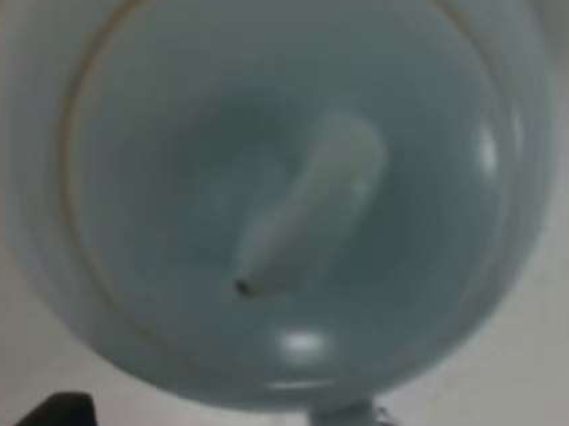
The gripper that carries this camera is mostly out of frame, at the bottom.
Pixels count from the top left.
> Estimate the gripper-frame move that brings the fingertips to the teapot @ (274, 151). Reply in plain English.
Expressed in the hand's own frame, the displacement to the teapot @ (274, 151) is 1.0 cm left, 5.1 cm up and 2.7 cm back.
